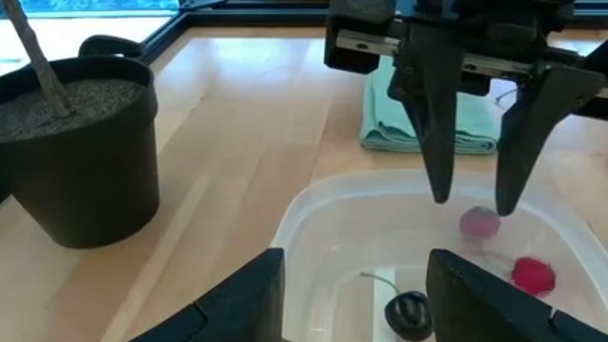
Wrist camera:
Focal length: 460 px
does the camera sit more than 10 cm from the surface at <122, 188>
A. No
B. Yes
B.
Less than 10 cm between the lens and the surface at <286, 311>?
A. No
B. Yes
A.
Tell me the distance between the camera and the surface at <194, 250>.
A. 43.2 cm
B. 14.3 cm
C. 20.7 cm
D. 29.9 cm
D.
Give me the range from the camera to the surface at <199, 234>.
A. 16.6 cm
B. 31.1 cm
B.
